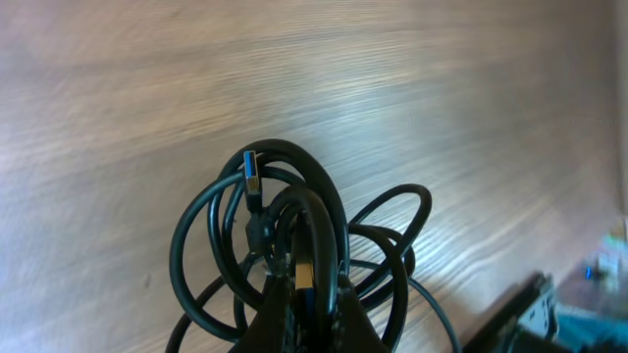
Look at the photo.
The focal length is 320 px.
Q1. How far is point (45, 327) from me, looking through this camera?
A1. 186 millimeters

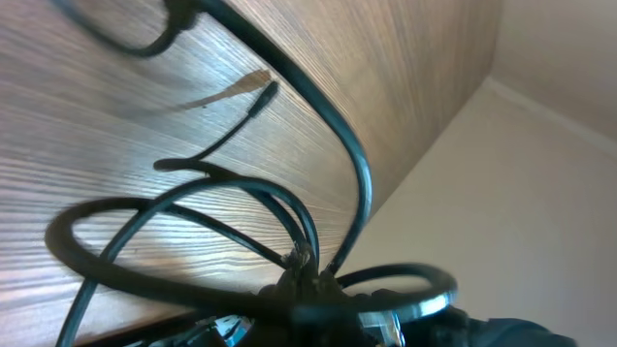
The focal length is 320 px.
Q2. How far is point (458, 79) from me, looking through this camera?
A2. 669 millimeters

